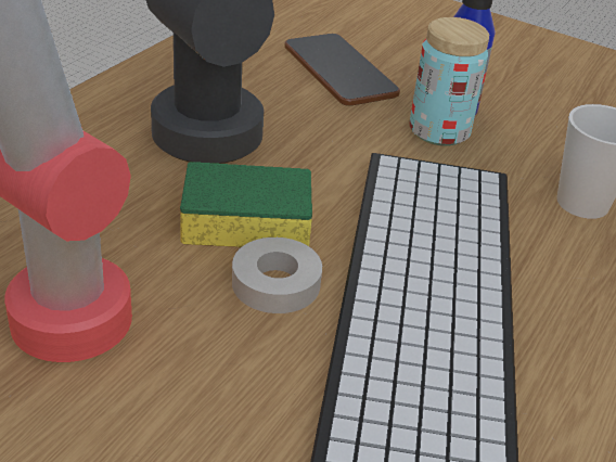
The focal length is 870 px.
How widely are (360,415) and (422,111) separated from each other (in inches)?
15.03

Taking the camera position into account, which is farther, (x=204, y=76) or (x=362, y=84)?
(x=362, y=84)

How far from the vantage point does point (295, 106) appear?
907mm

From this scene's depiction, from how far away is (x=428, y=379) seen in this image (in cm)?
59.0

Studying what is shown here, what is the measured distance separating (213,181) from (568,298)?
0.306m

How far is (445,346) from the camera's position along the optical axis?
0.617 metres

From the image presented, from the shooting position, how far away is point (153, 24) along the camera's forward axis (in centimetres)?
273.6

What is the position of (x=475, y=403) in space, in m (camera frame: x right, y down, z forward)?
(0.112, 0.115, 0.575)

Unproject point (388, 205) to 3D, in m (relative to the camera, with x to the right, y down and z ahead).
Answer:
(0.070, -0.022, 0.750)

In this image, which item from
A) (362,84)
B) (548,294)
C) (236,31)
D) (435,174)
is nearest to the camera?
(548,294)

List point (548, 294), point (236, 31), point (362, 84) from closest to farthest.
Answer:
1. point (548, 294)
2. point (236, 31)
3. point (362, 84)

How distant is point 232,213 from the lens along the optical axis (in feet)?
2.272

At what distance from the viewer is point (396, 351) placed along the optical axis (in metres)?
0.613

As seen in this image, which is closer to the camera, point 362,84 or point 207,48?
point 207,48

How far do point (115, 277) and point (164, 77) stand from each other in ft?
1.205

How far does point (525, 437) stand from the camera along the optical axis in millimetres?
577

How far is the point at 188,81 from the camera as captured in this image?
782 millimetres

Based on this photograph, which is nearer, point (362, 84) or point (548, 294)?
point (548, 294)

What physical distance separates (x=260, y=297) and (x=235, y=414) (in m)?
0.103

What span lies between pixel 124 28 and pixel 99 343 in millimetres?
2246

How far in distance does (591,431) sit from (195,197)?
0.347m

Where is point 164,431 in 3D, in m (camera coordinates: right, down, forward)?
(-0.092, 0.128, 0.562)

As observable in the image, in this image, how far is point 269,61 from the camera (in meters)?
0.985
